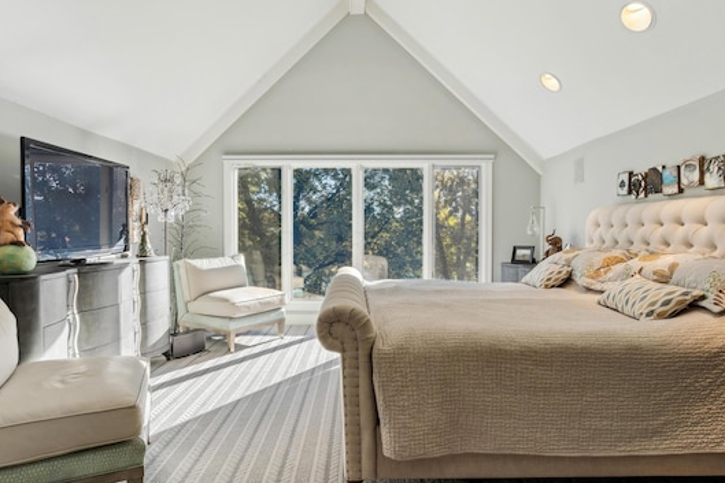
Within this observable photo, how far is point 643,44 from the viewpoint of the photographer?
9.10 ft

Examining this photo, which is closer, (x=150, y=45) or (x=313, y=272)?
(x=150, y=45)

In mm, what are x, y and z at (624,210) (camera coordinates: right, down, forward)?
(1901, -229, 3505)

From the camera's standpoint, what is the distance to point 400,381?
69.4 inches

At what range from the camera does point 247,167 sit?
210 inches

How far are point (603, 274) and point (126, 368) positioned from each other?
2.75 m

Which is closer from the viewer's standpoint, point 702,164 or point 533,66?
point 702,164

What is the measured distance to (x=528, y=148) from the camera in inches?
205

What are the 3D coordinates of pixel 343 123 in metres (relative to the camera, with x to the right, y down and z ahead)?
(-0.21, -1.28, 5.23)

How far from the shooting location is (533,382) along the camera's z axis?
179cm

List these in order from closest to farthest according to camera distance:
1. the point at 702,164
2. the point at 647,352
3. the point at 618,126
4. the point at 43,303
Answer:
the point at 647,352 → the point at 43,303 → the point at 702,164 → the point at 618,126

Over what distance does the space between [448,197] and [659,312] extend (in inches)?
134

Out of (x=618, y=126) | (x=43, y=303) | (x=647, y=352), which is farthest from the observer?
(x=618, y=126)

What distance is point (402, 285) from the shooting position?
3392 millimetres

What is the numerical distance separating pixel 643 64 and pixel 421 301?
1.98 m

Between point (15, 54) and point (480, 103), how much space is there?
4.05 metres

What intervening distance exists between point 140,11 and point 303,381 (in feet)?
8.49

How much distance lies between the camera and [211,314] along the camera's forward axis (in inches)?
166

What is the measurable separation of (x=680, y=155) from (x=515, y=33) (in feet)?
4.59

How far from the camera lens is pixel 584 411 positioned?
1.79 meters

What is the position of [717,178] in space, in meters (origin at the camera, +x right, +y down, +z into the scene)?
(1.98, -0.35, 2.69)

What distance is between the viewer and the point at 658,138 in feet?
10.7

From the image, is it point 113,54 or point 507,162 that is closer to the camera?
point 113,54
